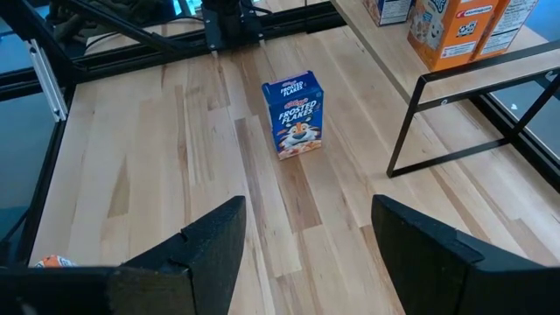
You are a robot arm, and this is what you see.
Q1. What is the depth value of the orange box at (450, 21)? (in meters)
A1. roughly 0.275m

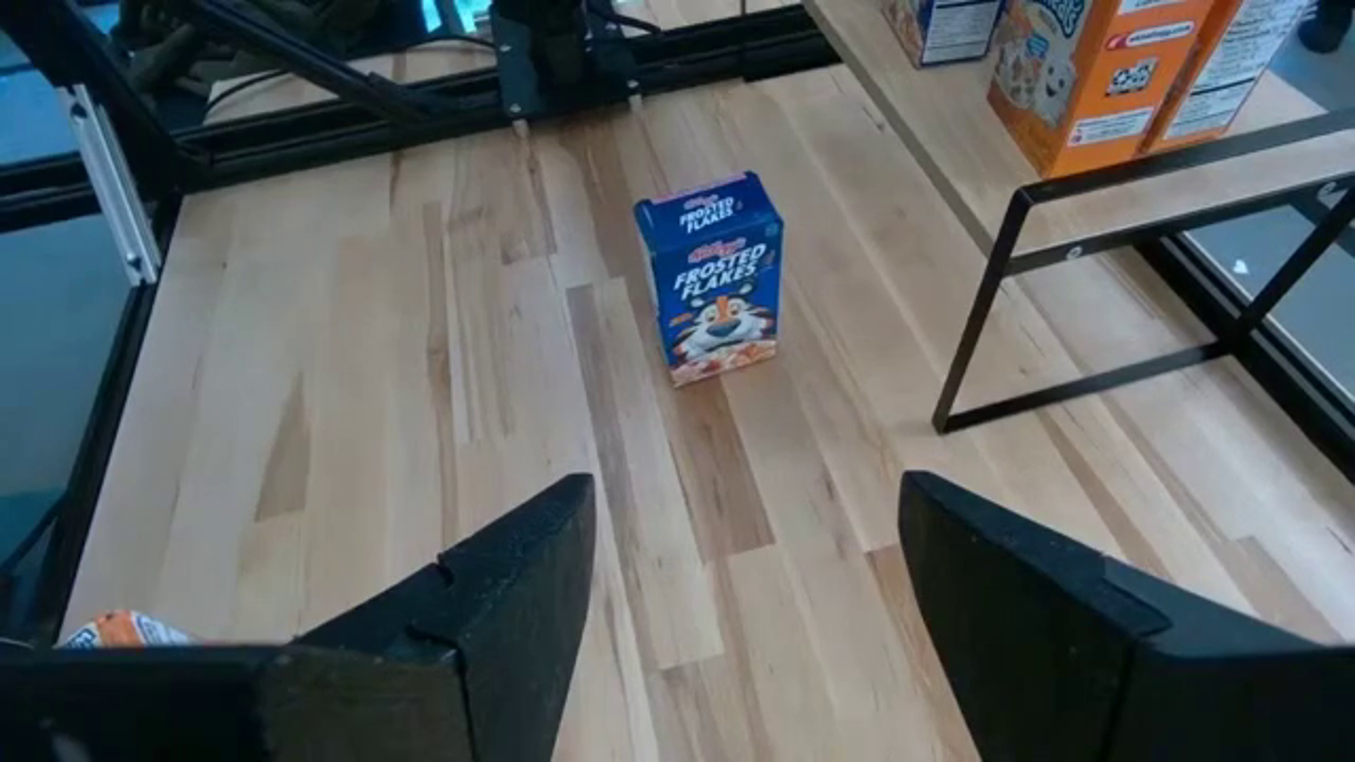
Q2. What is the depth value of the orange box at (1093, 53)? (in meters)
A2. roughly 0.274m

